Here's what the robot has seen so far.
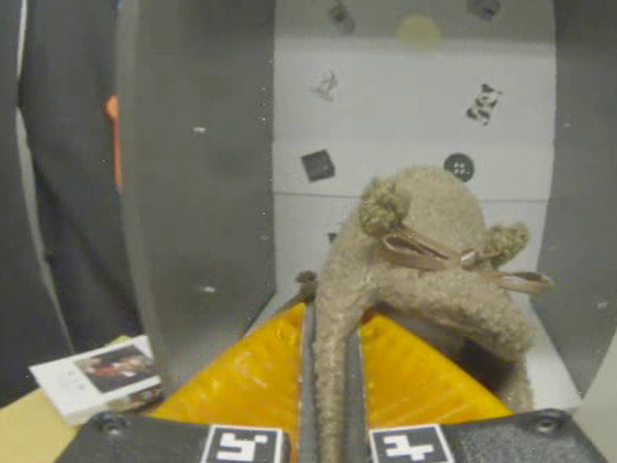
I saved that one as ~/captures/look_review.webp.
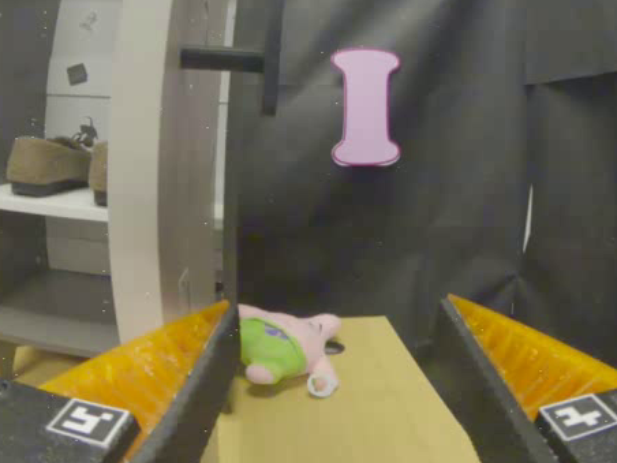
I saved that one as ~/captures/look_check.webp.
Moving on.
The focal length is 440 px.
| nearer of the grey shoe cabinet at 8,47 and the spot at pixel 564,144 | grey shoe cabinet at 8,47 |
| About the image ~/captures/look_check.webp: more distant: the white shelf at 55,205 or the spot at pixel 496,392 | white shelf at 55,205 |
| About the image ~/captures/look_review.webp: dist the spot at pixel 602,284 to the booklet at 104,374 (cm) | 73.0 |
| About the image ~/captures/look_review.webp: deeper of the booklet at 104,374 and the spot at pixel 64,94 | spot at pixel 64,94 |
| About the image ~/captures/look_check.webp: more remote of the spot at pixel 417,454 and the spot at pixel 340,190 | spot at pixel 340,190 |
